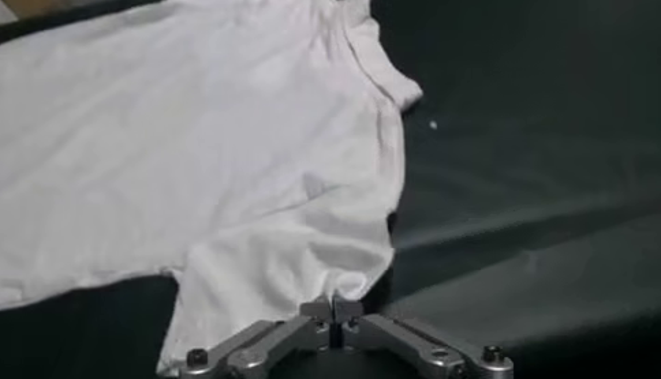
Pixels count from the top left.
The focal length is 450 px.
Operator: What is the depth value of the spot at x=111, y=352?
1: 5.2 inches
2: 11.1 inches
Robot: 2: 11.1 inches
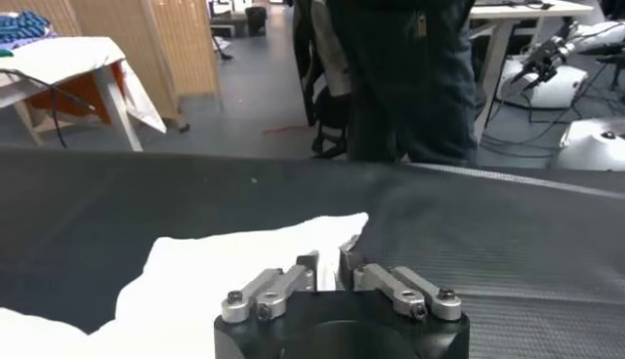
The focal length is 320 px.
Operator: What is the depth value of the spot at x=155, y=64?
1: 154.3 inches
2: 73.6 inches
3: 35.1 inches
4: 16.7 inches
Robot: 2: 73.6 inches
